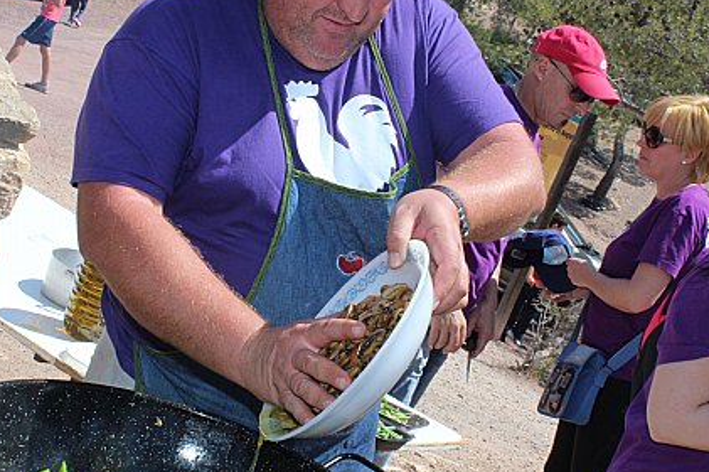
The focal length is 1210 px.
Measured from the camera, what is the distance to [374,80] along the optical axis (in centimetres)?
240

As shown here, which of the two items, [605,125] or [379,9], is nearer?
[379,9]

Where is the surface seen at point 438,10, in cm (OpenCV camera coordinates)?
(18, -48, 258)

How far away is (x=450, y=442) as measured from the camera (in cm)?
451

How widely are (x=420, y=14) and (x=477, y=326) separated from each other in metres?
1.84

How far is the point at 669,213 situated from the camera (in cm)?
406

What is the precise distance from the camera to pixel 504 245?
4397mm

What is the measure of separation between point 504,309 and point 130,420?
240 inches

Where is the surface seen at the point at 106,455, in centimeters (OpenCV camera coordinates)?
(-43, 39, 211)

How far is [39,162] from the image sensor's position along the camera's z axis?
10.7m

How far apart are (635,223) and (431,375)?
3.82ft

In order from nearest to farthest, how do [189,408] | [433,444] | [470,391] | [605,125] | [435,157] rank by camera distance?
[189,408] < [435,157] < [433,444] < [470,391] < [605,125]

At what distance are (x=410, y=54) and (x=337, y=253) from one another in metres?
0.45

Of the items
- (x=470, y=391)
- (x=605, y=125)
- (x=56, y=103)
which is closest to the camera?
(x=470, y=391)

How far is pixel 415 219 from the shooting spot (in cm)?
203

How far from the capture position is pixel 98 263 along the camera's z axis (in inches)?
83.9

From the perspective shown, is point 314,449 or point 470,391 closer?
point 314,449

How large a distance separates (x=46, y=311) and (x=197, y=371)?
210 cm

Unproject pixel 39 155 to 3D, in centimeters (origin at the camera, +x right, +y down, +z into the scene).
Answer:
(-291, -74, 1102)

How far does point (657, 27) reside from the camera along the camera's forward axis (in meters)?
17.2

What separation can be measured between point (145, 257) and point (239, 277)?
11.3 inches

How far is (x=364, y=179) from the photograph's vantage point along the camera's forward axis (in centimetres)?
232

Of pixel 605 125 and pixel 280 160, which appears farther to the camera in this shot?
pixel 605 125
